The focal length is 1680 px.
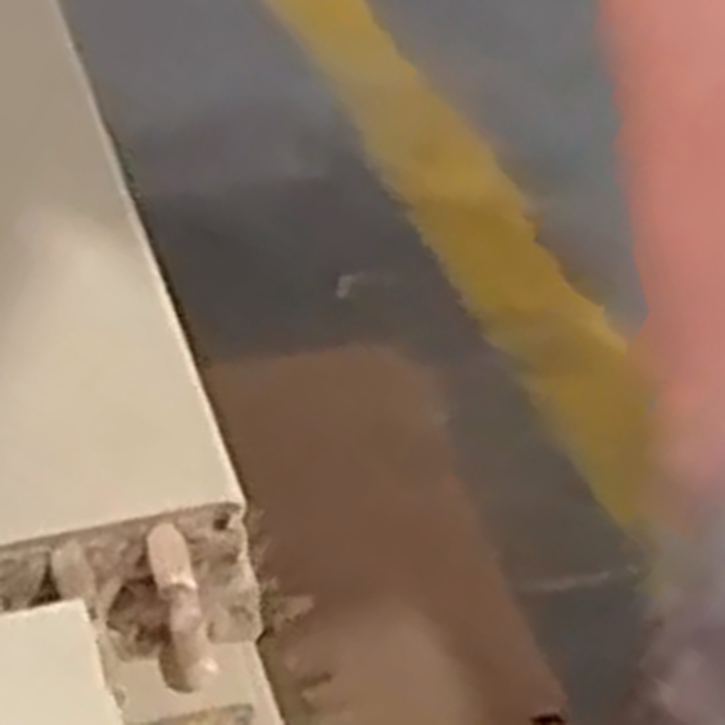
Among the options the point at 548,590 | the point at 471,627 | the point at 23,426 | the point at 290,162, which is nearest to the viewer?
the point at 23,426

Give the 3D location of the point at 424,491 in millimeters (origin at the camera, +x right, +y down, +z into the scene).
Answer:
(39, 83, 1079)

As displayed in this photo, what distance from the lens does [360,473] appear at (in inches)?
41.85

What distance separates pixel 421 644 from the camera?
921mm

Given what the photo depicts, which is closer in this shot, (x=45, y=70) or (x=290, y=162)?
(x=45, y=70)

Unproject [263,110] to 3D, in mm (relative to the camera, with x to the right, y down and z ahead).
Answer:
(-113, -281, 1934)

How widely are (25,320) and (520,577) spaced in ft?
2.345

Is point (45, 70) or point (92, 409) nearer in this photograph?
point (92, 409)

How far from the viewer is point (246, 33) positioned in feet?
6.405

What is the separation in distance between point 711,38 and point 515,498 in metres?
0.760

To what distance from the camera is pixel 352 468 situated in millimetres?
1066

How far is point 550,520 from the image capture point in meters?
1.095

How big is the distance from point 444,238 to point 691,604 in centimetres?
132.5

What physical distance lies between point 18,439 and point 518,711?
2.002 feet

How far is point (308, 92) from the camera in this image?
197.3cm

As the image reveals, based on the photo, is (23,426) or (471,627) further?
(471,627)

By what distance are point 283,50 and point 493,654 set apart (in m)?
1.160

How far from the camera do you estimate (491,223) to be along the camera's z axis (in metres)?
1.666

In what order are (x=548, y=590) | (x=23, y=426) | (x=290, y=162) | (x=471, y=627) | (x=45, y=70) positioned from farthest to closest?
(x=290, y=162), (x=548, y=590), (x=471, y=627), (x=45, y=70), (x=23, y=426)

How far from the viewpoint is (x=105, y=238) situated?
1.384ft

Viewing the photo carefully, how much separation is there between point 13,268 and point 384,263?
104.3 centimetres

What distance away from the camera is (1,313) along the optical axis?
0.400 metres

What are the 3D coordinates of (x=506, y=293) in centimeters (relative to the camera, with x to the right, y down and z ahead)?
(13.6, -6.4, 163.2)
